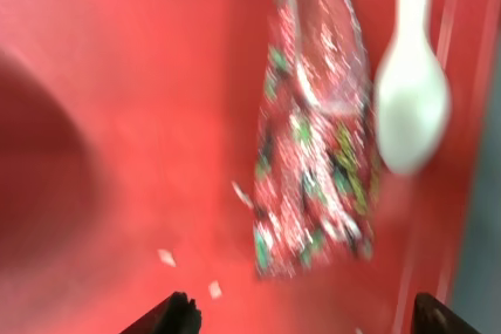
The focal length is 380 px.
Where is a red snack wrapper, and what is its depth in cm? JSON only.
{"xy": [318, 159], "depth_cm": 14.6}
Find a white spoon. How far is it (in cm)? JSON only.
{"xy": [412, 95], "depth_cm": 15.1}
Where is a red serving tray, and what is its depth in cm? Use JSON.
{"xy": [97, 61], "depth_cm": 12.8}
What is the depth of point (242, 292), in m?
0.159
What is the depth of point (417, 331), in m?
0.091
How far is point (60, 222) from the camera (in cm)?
13.5
